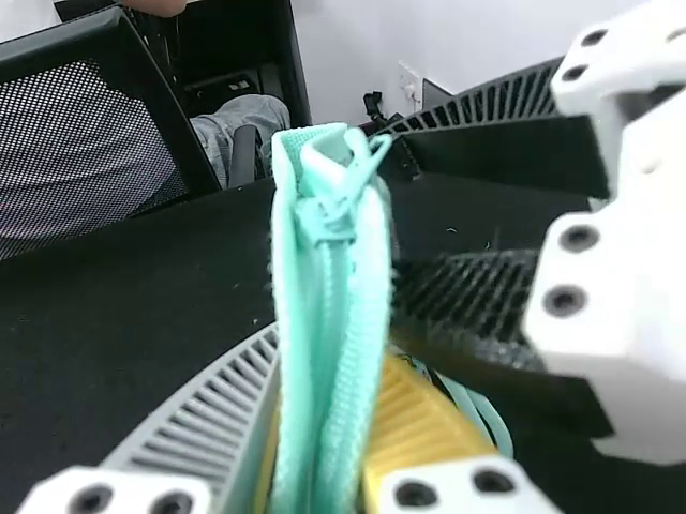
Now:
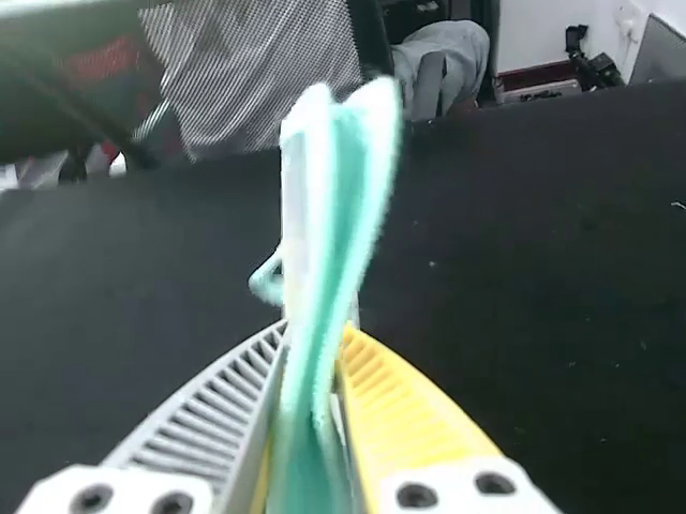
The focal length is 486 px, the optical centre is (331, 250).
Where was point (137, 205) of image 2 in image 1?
out of view
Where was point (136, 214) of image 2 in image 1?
out of view
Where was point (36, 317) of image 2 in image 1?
out of view
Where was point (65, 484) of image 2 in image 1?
on the gripper
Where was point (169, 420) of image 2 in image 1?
on the gripper
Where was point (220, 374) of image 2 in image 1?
on the gripper
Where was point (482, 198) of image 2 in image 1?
hidden
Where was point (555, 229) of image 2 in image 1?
hidden
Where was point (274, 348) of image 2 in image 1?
on the gripper
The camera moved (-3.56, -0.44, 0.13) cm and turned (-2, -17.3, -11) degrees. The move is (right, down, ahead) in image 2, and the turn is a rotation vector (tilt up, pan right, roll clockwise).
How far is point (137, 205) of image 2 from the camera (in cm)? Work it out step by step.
In image 1: out of view, so can't triangulate
Depth ≈ 52.9 cm
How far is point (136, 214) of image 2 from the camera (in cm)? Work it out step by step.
In image 1: out of view, so can't triangulate
Depth ≈ 51.5 cm
